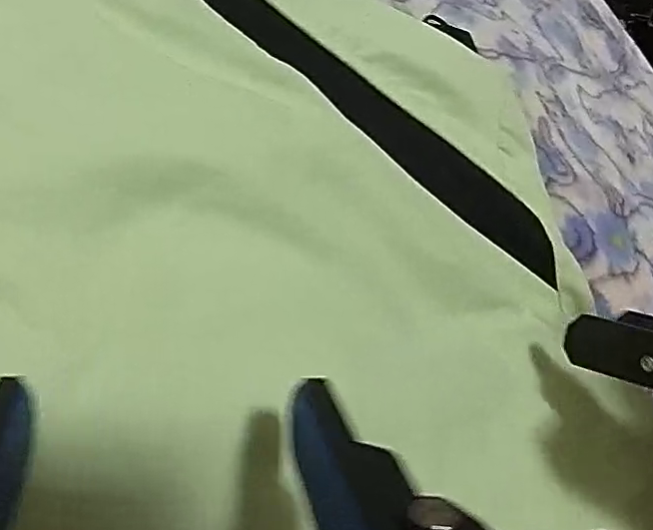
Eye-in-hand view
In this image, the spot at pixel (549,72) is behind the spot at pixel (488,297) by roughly 8 in.
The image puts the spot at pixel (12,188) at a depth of 5 in.
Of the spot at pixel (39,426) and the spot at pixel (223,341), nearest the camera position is the spot at pixel (39,426).
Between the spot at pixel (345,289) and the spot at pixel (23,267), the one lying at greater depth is the spot at pixel (345,289).
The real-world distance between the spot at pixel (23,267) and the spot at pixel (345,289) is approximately 4 in.
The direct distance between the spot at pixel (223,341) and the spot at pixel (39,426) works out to 2 in.
